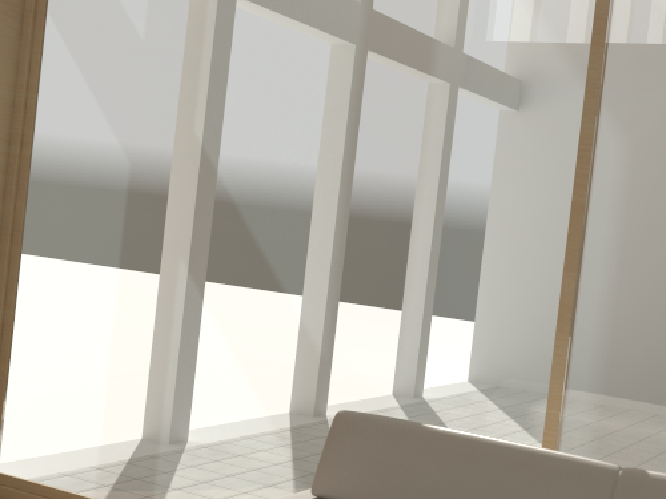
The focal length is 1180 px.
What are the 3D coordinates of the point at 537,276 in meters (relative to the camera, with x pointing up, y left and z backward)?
(-0.09, -0.72, -4.23)

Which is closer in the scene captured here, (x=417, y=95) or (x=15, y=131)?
(x=417, y=95)

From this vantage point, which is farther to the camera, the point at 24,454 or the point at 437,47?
the point at 24,454

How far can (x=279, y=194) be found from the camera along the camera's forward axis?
473 centimetres

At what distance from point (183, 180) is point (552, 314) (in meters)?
1.67

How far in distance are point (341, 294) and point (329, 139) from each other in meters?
0.61

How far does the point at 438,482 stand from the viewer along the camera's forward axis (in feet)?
11.2

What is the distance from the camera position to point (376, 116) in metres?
4.54

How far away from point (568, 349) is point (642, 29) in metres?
1.12

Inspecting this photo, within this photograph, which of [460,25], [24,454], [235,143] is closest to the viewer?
[460,25]

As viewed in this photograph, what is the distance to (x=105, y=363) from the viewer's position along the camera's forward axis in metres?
5.10

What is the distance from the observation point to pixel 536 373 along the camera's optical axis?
4218mm

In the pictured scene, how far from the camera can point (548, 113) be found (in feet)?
13.9

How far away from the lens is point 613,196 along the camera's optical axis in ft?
13.4

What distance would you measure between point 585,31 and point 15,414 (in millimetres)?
3012

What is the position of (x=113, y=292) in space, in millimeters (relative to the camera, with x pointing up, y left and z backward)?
(-185, 953, -5092)

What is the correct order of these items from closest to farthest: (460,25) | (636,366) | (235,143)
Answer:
(636,366)
(460,25)
(235,143)

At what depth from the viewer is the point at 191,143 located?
493 centimetres

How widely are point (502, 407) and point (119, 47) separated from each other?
228 centimetres

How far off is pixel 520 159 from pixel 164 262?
160 cm

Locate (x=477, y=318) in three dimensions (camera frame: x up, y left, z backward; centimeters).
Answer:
(-25, -52, -432)

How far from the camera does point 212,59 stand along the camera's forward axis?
4895mm
